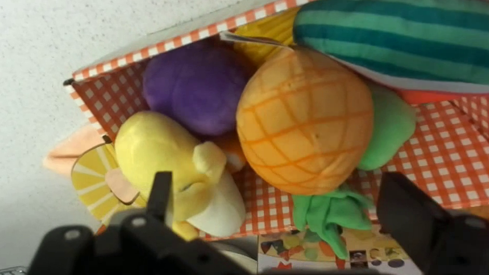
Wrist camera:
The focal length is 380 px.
The physical width of the orange pineapple plush at (304, 111) comes out to 8 cm.
Measured in 3D, the distance from the orange pineapple plush at (304, 111) to the pale yellow banana plush at (157, 147) is 9 cm.
